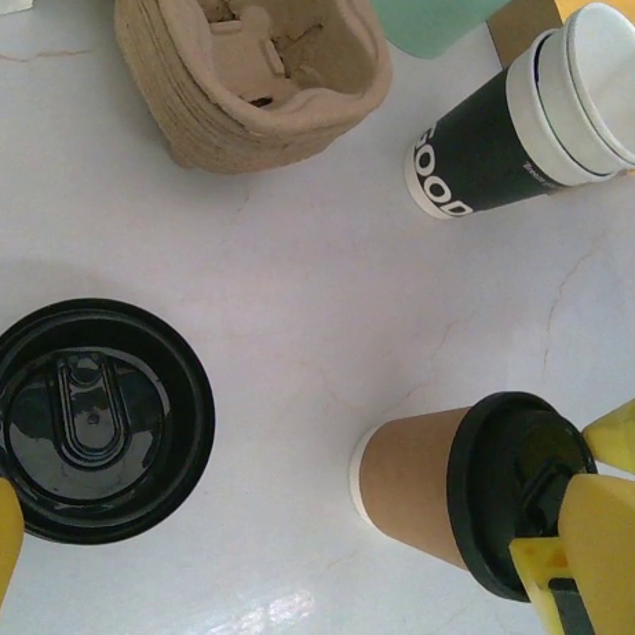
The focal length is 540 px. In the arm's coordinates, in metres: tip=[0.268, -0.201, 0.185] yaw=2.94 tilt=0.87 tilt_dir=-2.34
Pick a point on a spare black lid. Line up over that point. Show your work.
Spare black lid: at (88, 418)
Spot straight below the gripper: (97, 472)
Gap right in the picture: about -0.004 m
Gap up in the picture: about 0.022 m
Picture right, in the arm's axes = (cos(yaw), sin(yaw)) = (cos(2.94), sin(2.94)) = (-0.980, 0.200)
Picture up, in the arm's axes = (-sin(yaw), cos(yaw)) = (-0.200, -0.980)
Move = gap right * picture right + gap up * picture up = -0.004 * (-0.980, 0.200) + 0.022 * (-0.200, -0.980) = (0.000, -0.022) m
Target = tip + move = (0.268, -0.201) + (0.000, -0.022) = (0.268, -0.223) m
Distance to move = sqrt(0.000^2 + (-0.022)^2) = 0.022 m
Lined up already (within 0.02 m)? 0.022 >= 0.02, so no
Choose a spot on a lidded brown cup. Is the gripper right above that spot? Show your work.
Lidded brown cup: at (431, 488)
Spot straight below the gripper: (97, 472)
Gap right in the picture: about 0.135 m
Gap up in the picture: about -0.009 m
Picture right, in the arm's axes = (cos(yaw), sin(yaw)) = (cos(2.94), sin(2.94)) = (-0.980, 0.200)
Picture up, in the arm's axes = (-sin(yaw), cos(yaw)) = (-0.200, -0.980)
Move = gap right * picture right + gap up * picture up = 0.135 * (-0.980, 0.200) + (-0.009) * (-0.200, -0.980) = (-0.131, 0.036) m
Target = tip + move = (0.268, -0.201) + (-0.131, 0.036) = (0.137, -0.165) m
Distance to move = sqrt((-0.131)^2 + 0.036^2) = 0.136 m
Lined up (within 0.02 m)? 0.136 >= 0.02, so no
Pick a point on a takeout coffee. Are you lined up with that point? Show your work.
Takeout coffee: at (542, 119)
Spot straight below the gripper: (97, 472)
Gap right in the picture: about 0.186 m
Gap up in the picture: about 0.168 m
Picture right, in the arm's axes = (cos(yaw), sin(yaw)) = (cos(2.94), sin(2.94)) = (-0.980, 0.200)
Picture up, in the arm's axes = (-sin(yaw), cos(yaw)) = (-0.200, -0.980)
Move = gap right * picture right + gap up * picture up = 0.186 * (-0.980, 0.200) + 0.168 * (-0.200, -0.980) = (-0.216, -0.127) m
Target = tip + move = (0.268, -0.201) + (-0.216, -0.127) = (0.052, -0.328) m
Distance to move = sqrt((-0.216)^2 + (-0.127)^2) = 0.251 m
Lined up (within 0.02 m)? 0.251 >= 0.02, so no
